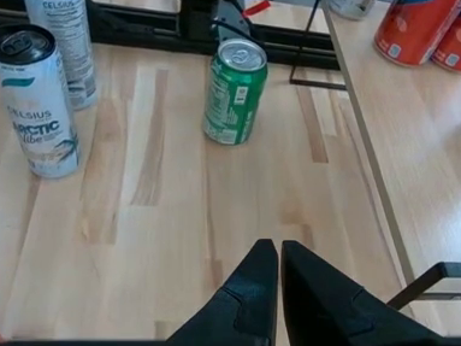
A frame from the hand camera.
- Which item takes up more length in the real world, the green can at (240, 63) or the silver can at (19, 45)?
- The silver can
- What's nearer the camera in this picture, the silver can at (19, 45) or the green can at (240, 63)?
- The silver can
- how wide the silver can at (19, 45) is? No need to be exact.
- About 2 inches
- How far should the jaws open to grab the green can at (240, 63)? No need to be exact.
- About 2 inches
